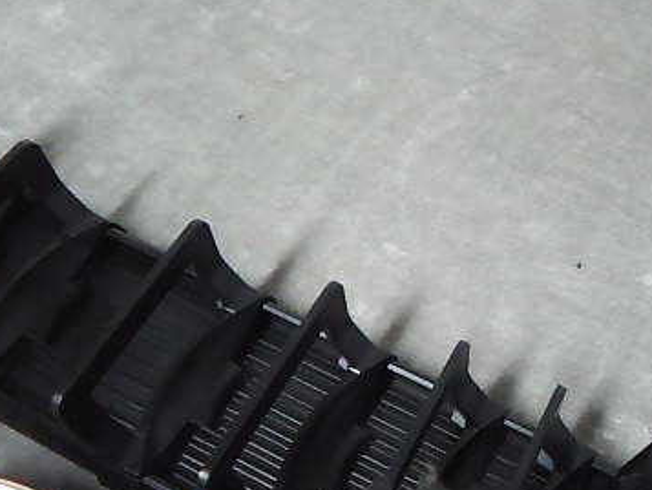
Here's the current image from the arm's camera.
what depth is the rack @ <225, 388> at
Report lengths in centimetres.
The rack @ <225, 388> sits about 39.5 centimetres away.

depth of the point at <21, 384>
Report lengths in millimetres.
Roughly 412 millimetres.

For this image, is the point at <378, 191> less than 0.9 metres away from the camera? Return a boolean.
true

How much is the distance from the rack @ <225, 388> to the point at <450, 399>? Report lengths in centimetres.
Looks like 10.8 centimetres.

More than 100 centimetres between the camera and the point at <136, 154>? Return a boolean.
false

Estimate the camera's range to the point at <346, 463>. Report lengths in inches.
Around 14.9 inches.

